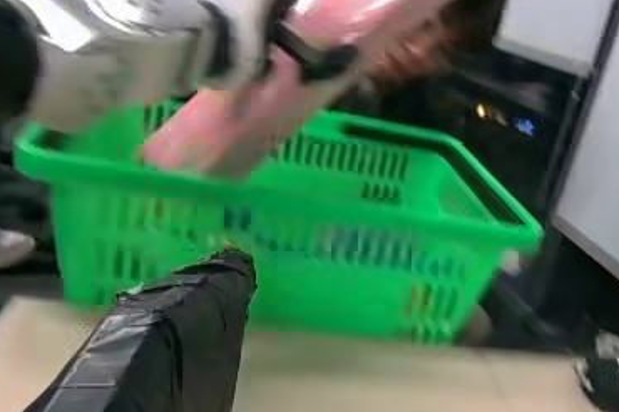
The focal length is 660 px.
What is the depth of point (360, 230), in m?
0.55
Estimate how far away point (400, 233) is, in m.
0.55
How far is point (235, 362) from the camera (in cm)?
9.3
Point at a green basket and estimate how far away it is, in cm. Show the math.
Position in the image: (375, 231)
Opposite edges: (52, 198), (537, 241)
Size in the image = √((537 − 52)² + (241 − 198)²) = 487 px
Physical size ≈ 38.8 cm
Depth = focal length × physical size ÷ size in the image = 660 × 38.8 ÷ 487 = 52.6 cm
